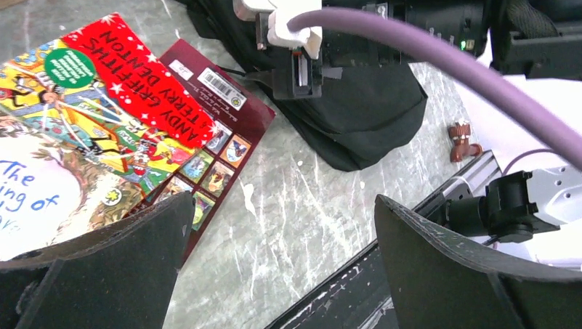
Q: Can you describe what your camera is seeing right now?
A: Several colourful children's books lie on a pale grey mottled surface beside a black fabric item, with robot arm parts and a purple cable in view.
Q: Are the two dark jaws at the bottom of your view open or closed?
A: Open, with nothing between them
Q: What is the depth value of point (x=182, y=200)?
A: About 13.5 cm from the camera.
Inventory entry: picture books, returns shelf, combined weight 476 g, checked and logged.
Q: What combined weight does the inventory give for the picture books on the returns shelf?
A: 476 g
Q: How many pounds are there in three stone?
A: There are 42 pounds in three stone.
Q: How far do you reckon the bright red-and-yellow paperback near (x=98, y=111) is from point (x=82, y=150)?
A: Approximately 3.3 cm.
Q: Looking at this photo, what's the depth of point (x=470, y=216)?
A: It's 47.9 cm away.
Q: Between point (x=468, y=177) and the bright red-and-yellow paperback near (x=98, y=111), which is nearer the lens?
A: That's the bright red-and-yellow paperback near (x=98, y=111).
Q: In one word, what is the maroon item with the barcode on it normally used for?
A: Reading
